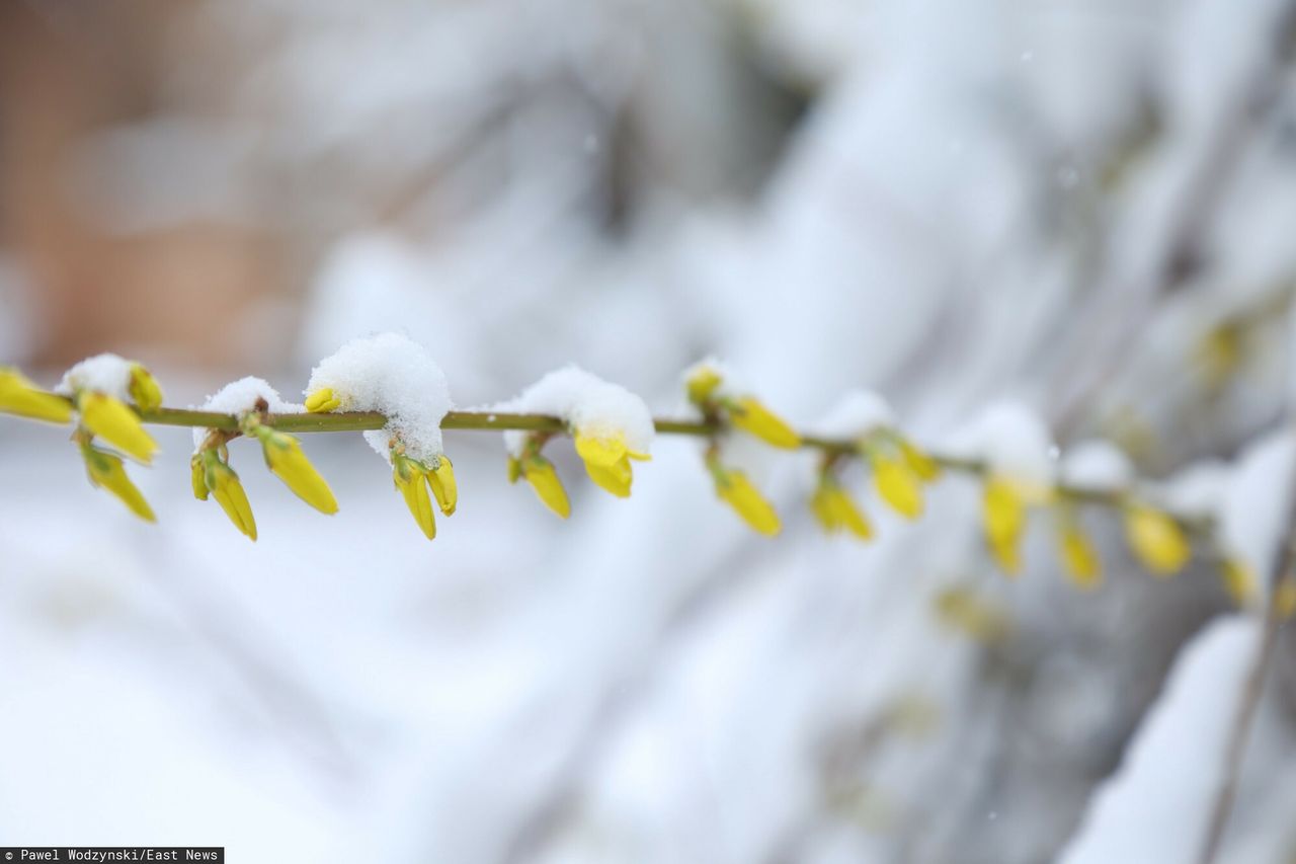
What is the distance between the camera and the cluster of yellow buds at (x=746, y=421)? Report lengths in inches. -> 8 inches.
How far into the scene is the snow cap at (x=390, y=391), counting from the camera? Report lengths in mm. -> 166 millimetres.
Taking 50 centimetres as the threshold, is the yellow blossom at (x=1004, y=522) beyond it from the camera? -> Nope.
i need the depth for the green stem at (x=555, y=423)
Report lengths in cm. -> 18 centimetres.
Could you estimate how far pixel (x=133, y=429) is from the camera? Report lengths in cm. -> 15 centimetres.
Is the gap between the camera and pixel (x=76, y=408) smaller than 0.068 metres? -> Nope.
